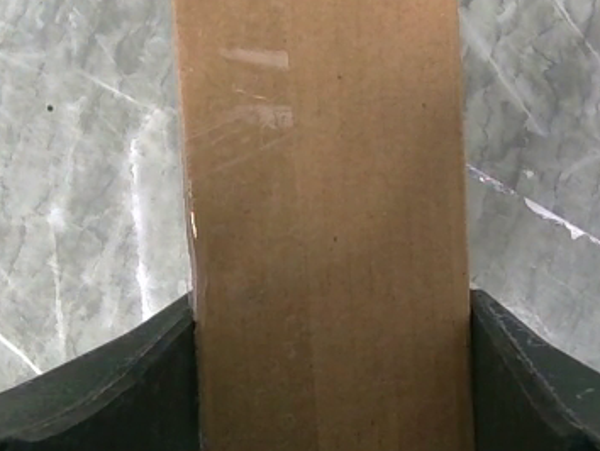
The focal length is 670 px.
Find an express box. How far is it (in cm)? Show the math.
Location: (314, 153)
Opposite edges: (189, 222), (465, 204)
Span in the image = √((465 - 189)² + (222 - 204)²) = 277 px
True span ≈ 5.1 cm
Depth = focal length × true span / span in the image = 670 × 5.1 / 277 = 12.3 cm
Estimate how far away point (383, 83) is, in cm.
12.3
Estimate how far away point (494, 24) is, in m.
0.21
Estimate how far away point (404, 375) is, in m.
0.12
